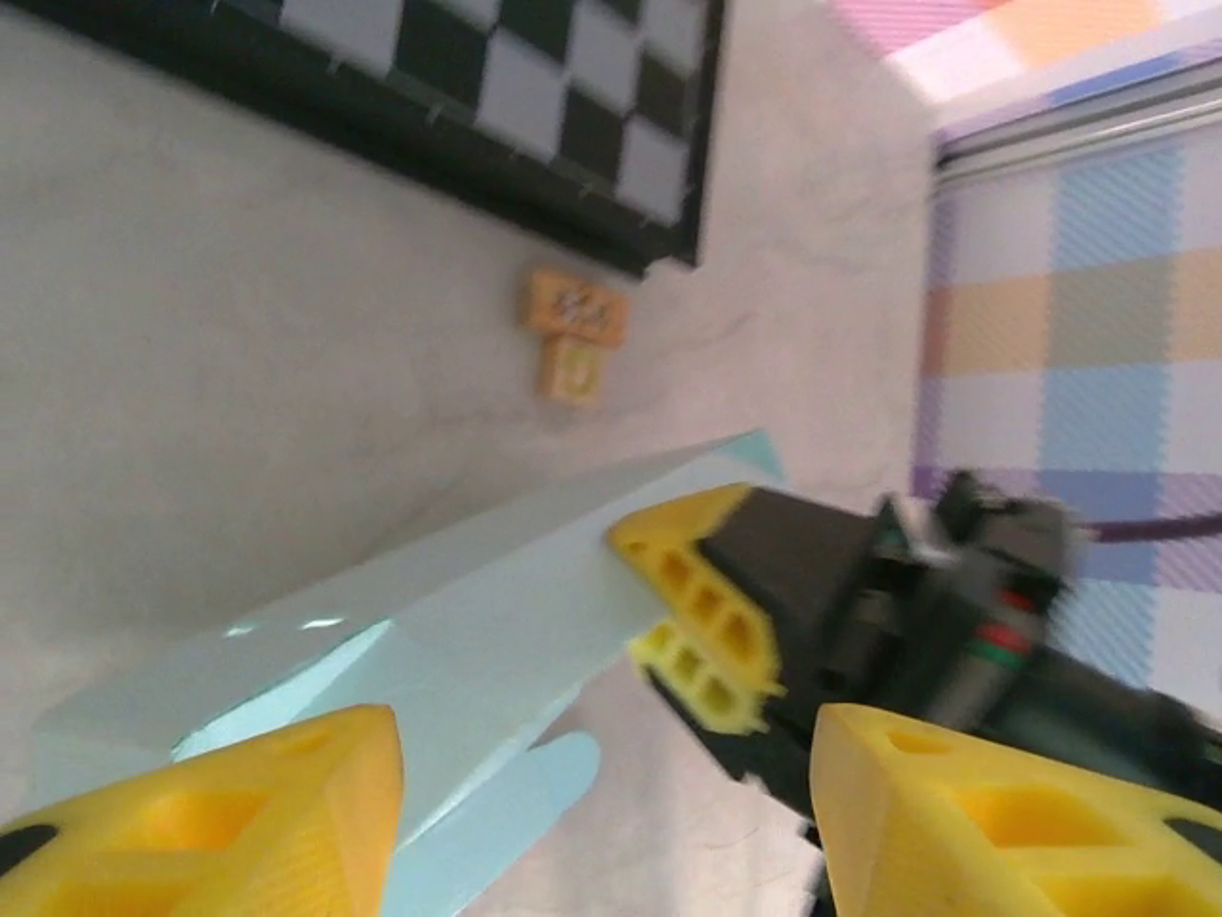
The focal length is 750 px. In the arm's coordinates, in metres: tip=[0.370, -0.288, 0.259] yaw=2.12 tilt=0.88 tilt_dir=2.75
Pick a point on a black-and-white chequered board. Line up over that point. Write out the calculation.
Black-and-white chequered board: at (587, 85)
Going straight down, the gripper lands at: (318, 638)
Offset right in the image ≈ 0.167 m
Offset up in the image ≈ 0.212 m
Image right, in the arm's axes = (cos(yaw), sin(yaw)) = (cos(2.12), sin(2.12)) = (-0.522, 0.853)
Image up, in the arm's axes = (-sin(yaw), cos(yaw)) = (-0.853, -0.522)
Move = offset right × image right + offset up × image up = 0.167 × (-0.522, 0.853) + 0.212 × (-0.853, -0.522) = (-0.268, 0.032) m
New position = tip + move = (0.370, -0.288) + (-0.268, 0.032) = (0.102, -0.256) m
Distance to move = √((-0.268)² + 0.032²) = 0.270 m
Lined up before moving (within 0.02 m)? 0.270 ≥ 0.02, so no
